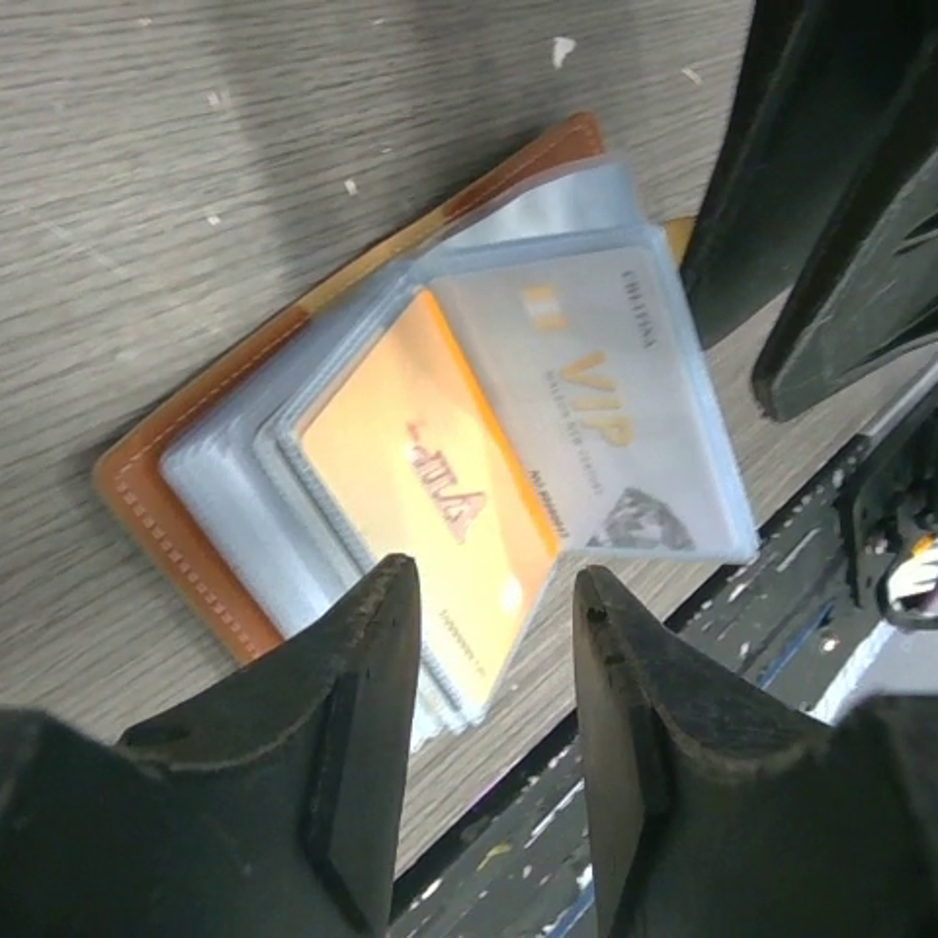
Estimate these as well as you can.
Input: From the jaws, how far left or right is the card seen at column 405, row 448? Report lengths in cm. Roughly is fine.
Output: left 2
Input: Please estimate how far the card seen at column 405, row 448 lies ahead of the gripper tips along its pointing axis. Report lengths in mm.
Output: 37
